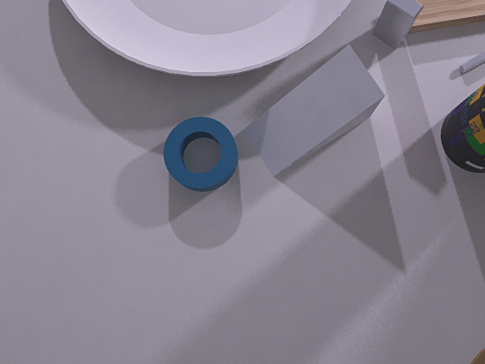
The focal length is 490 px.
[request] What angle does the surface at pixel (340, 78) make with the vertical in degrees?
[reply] 60°
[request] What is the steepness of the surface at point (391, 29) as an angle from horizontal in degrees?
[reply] 90°
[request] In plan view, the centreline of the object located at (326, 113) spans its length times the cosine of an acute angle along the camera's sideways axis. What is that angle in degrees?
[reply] 31°
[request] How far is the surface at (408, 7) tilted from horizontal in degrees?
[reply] 1°
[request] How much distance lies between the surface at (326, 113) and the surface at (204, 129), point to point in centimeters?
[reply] 9 centimeters
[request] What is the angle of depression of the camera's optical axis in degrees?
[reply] 81°
